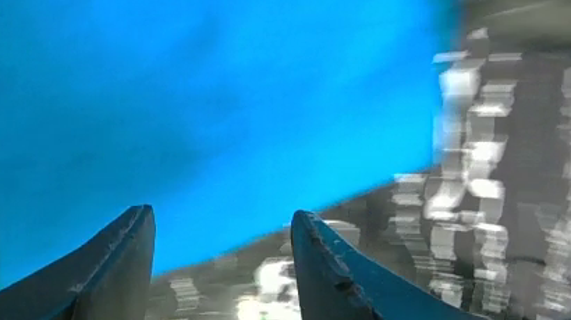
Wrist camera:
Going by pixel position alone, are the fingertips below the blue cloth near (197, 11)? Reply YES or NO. YES.
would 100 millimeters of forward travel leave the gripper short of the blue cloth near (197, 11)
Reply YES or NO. NO.
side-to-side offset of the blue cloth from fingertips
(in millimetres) Left by 10 millimeters.
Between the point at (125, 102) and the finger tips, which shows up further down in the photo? The finger tips.
